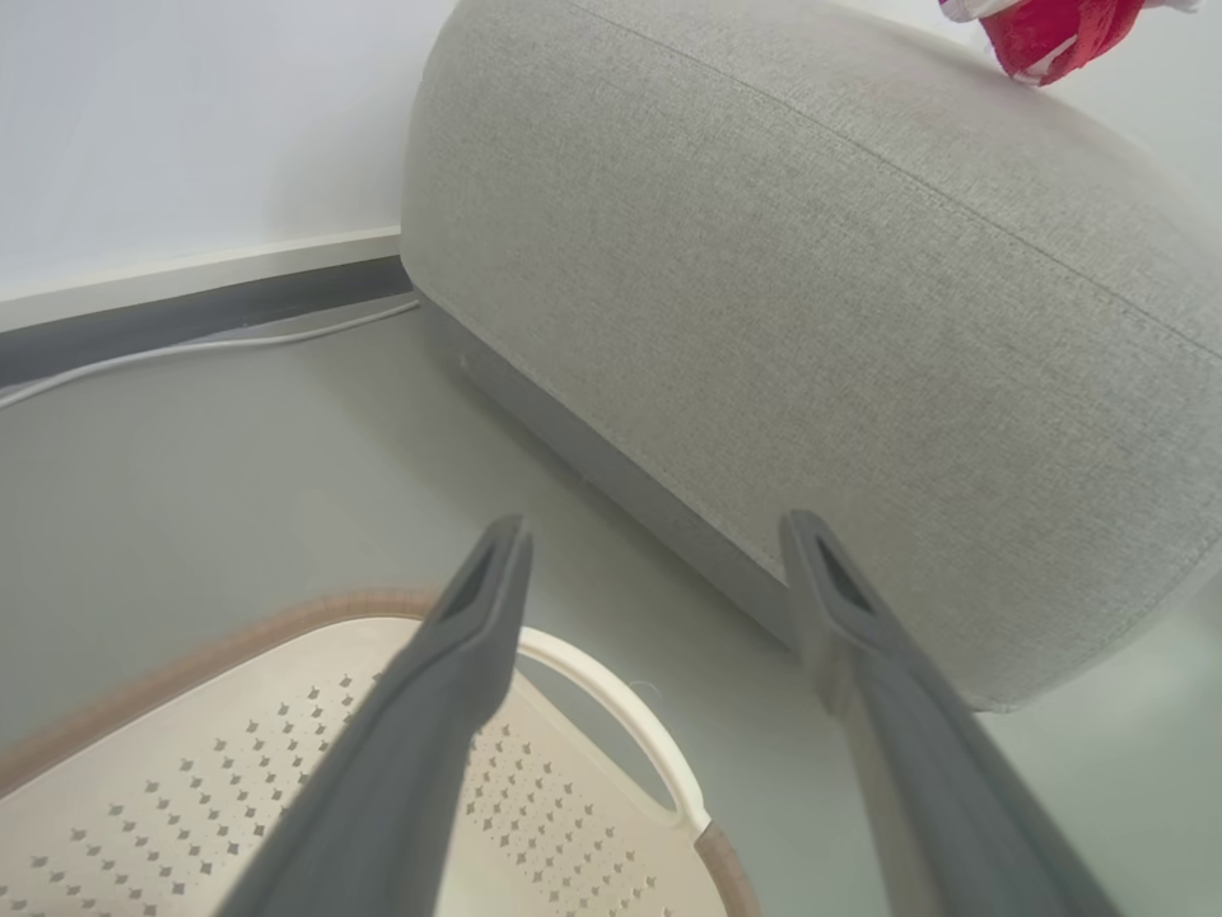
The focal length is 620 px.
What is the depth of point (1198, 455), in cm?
26.1
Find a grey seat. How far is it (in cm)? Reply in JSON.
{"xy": [871, 320], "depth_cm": 29.8}
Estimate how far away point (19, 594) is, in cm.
34.0
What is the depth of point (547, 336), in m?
0.42
